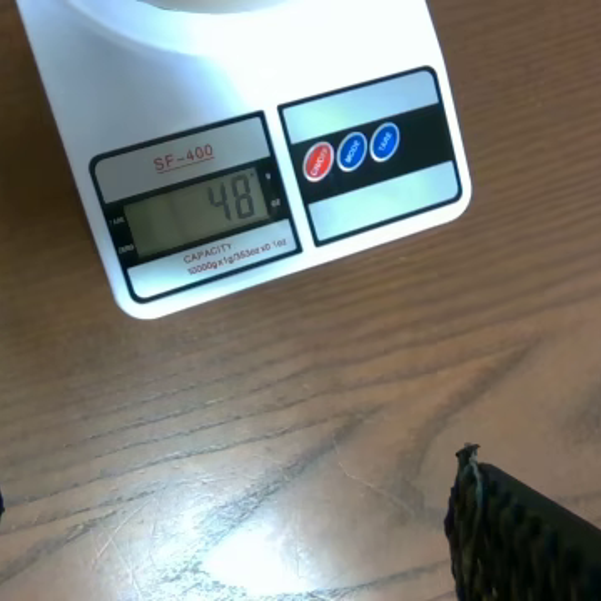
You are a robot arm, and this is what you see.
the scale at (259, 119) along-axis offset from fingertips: 141 millimeters
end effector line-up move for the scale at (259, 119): 12 millimeters right / 44 millimeters up
